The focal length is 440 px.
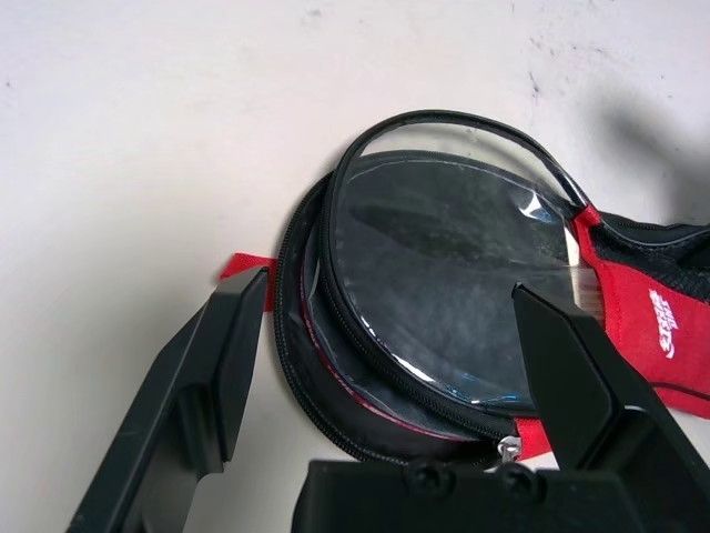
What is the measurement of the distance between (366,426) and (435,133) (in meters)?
0.188

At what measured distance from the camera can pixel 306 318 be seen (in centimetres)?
20.2

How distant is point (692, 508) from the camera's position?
0.229 ft

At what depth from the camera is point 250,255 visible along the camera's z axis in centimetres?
21.1

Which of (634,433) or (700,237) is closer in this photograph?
(634,433)

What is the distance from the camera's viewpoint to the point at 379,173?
0.239 meters

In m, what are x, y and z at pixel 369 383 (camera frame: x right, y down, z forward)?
(0.007, 0.052, 0.198)

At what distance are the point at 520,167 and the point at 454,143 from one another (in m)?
0.048

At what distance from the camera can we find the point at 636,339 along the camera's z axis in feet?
0.789

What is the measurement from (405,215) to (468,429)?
0.110m

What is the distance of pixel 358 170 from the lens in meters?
0.236

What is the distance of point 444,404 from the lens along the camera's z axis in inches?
7.59

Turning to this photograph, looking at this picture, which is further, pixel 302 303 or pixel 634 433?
pixel 302 303

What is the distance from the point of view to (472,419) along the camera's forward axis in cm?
19.5

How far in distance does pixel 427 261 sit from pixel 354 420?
86mm

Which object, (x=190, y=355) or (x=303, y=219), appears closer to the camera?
(x=190, y=355)

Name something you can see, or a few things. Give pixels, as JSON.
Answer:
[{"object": "zipper", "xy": [509, 448]}]

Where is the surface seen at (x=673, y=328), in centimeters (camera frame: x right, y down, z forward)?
(18.3, 3.4, 25.0)
